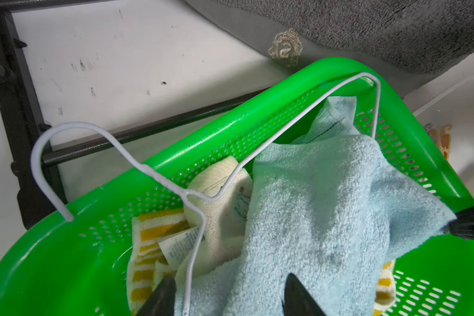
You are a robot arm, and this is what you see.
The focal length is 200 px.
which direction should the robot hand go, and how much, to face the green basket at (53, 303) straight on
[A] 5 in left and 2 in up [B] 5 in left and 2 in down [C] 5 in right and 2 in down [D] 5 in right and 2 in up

B

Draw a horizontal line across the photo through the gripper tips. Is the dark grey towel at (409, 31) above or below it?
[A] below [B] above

B

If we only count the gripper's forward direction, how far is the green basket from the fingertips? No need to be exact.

1 in

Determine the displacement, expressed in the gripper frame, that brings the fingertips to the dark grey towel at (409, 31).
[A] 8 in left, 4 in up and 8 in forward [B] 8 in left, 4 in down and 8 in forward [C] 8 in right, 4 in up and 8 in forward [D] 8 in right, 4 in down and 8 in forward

C

